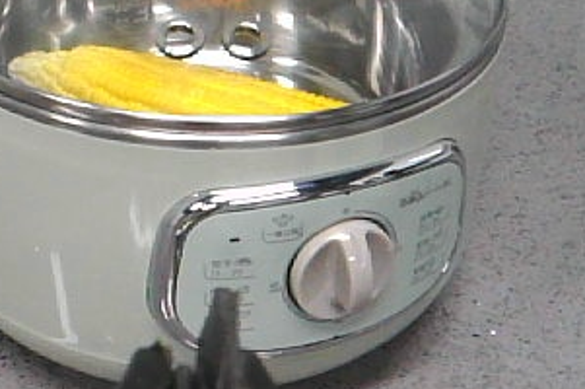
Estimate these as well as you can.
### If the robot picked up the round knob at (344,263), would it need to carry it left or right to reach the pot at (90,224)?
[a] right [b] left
[b] left

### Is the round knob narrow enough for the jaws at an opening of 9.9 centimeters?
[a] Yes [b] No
[a] Yes

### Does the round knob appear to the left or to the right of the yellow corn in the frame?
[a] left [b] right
[b] right

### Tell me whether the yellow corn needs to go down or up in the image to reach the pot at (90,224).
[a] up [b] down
[b] down

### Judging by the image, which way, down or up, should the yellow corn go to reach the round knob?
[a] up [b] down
[b] down

